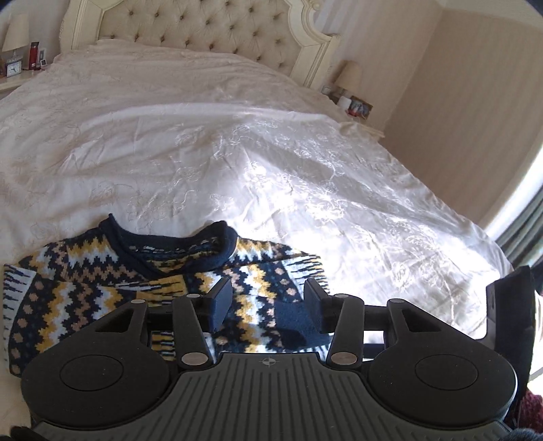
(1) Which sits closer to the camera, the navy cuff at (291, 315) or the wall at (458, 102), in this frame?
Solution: The navy cuff is in front.
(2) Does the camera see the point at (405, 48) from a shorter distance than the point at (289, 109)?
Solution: no
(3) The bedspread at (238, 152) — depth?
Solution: 22.5 in from the camera.
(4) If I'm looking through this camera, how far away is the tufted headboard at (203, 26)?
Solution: The depth is 44.2 in.
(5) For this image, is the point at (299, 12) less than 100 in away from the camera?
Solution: yes
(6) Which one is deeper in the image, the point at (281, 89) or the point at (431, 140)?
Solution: It's the point at (431, 140).
